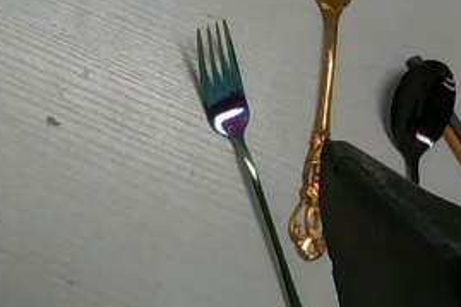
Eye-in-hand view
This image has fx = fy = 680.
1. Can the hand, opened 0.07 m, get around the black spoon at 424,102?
yes
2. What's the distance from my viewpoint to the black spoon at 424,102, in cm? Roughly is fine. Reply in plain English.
The camera is separated from the black spoon at 424,102 by 37 cm.
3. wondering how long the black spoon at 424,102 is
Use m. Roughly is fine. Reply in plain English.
The span of the black spoon at 424,102 along its longest direction is 0.05 m.
